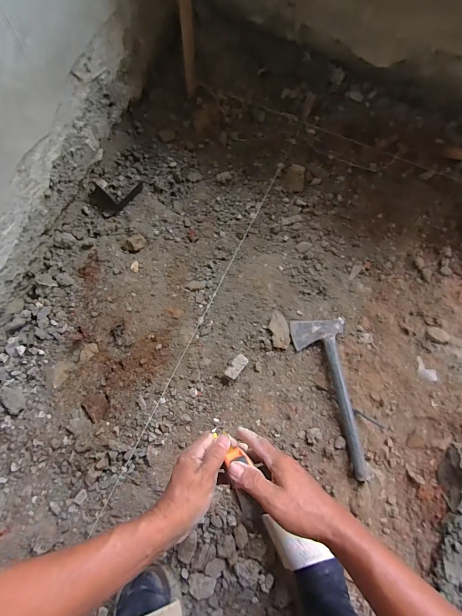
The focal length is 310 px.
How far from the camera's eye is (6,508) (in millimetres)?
520

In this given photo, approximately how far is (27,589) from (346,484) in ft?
1.54

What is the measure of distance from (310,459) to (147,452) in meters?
0.29

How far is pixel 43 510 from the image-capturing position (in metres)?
0.53

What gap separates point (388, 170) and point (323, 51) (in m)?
0.28

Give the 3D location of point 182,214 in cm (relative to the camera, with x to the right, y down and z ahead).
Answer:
(-10.3, -19.9, 67.0)

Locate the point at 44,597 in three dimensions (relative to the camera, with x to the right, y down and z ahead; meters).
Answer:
(-0.159, 0.247, 0.257)

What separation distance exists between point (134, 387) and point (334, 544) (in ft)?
1.34

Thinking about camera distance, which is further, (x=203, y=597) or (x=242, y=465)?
(x=203, y=597)

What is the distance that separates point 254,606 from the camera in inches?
18.87

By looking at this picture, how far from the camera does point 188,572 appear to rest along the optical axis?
49.5 cm

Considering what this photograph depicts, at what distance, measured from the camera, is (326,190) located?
0.69m

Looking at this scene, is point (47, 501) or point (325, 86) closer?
point (47, 501)

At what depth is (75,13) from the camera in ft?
1.58

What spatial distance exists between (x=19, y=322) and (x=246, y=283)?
17.18 inches

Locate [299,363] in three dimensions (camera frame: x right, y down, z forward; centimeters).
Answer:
(12.9, 10.5, 58.8)

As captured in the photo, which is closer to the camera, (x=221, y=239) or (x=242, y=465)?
(x=242, y=465)

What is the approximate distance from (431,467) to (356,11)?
33.09 inches

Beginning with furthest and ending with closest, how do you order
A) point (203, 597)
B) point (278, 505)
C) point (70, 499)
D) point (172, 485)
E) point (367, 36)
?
point (367, 36), point (70, 499), point (203, 597), point (172, 485), point (278, 505)

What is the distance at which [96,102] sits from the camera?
0.59 meters

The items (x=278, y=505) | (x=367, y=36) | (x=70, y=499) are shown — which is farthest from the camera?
(x=367, y=36)

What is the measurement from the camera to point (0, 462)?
0.54 meters

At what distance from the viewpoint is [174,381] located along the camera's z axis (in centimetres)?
57.2
